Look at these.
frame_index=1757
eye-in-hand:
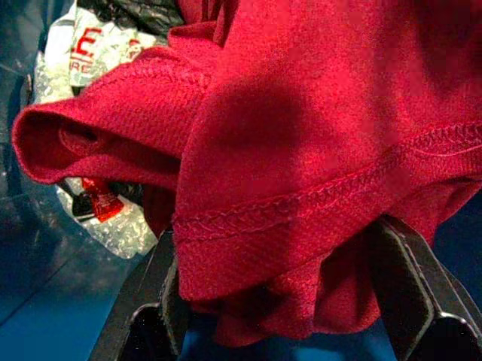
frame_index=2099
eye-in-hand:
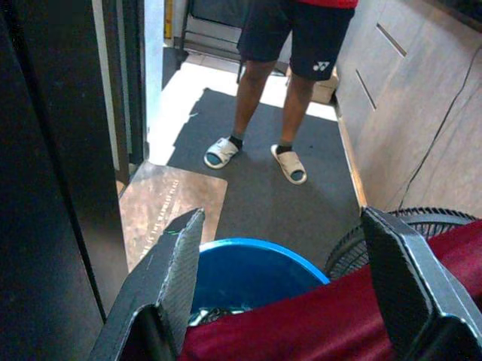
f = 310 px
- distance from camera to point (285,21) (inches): 39.0
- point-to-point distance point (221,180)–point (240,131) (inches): 9.3
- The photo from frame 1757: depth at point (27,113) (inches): 2.8
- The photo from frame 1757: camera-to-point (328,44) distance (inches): 2.9
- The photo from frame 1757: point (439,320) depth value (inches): 2.6
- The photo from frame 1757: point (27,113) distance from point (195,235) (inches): 1.9
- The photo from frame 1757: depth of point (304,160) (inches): 3.0
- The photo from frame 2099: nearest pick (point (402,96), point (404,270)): point (404,270)
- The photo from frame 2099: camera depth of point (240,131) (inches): 52.3
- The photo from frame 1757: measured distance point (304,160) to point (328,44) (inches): 1.1
